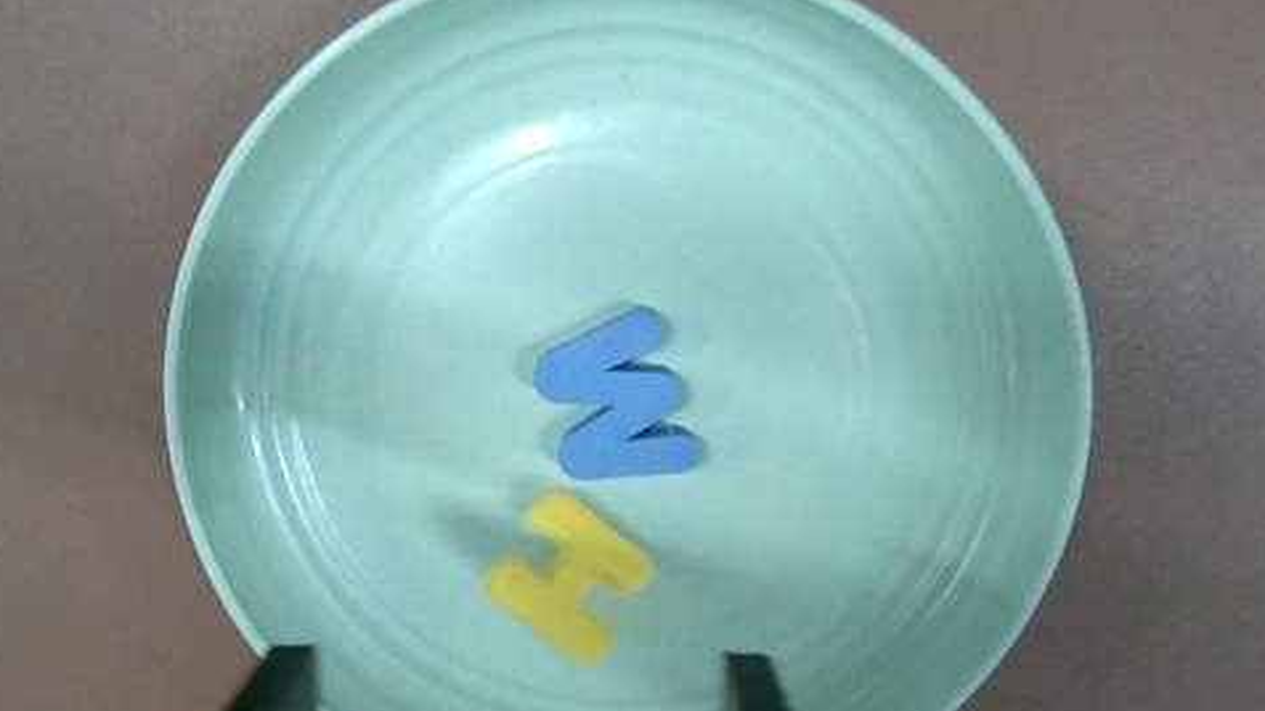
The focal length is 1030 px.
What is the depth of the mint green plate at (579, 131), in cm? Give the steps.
Physical size ≈ 19.7 cm
Edges: (196, 545), (1053, 224)
Size in the image = √((1053 − 196)² + (545 − 224)²) = 915 px
Distance = focal length × physical size / size in the image = 1030 × 19.7 / 915 = 22.2 cm
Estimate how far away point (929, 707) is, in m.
0.231
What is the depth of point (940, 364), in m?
0.232
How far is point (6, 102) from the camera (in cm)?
24.1
